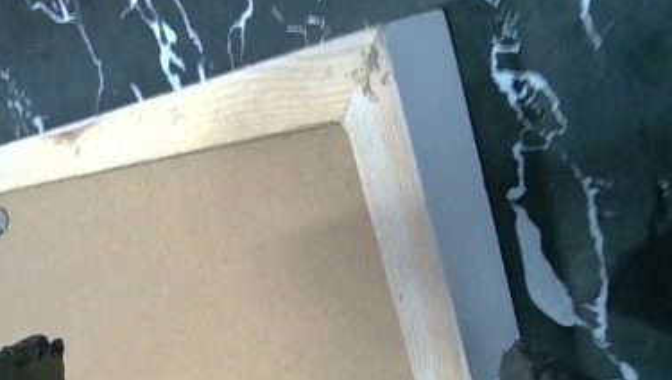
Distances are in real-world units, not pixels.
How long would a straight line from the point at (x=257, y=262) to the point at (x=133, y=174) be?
Approx. 53 mm.
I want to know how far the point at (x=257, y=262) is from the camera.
Approx. 206 mm.
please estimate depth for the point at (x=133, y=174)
Approx. 232 mm.
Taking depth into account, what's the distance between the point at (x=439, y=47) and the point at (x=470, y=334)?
Approx. 58 mm.
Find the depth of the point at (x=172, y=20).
Approx. 213 mm.
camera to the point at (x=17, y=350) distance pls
Approx. 129 mm.
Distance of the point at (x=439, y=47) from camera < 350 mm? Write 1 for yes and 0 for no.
1
